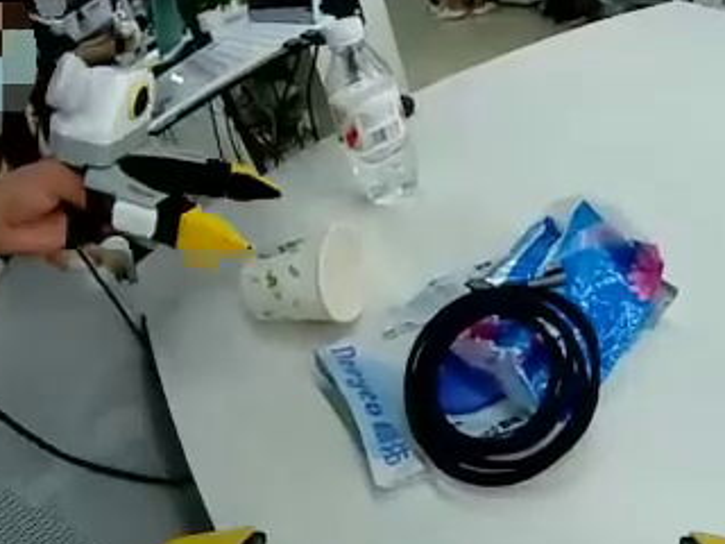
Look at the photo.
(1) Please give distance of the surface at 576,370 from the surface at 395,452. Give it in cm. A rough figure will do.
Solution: 11
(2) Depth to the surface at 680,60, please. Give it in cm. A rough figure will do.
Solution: 54
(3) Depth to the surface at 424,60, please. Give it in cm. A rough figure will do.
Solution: 298
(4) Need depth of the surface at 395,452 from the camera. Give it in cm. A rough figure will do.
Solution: 25
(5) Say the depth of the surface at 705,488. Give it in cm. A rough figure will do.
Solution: 18
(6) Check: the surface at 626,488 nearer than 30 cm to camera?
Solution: Yep.
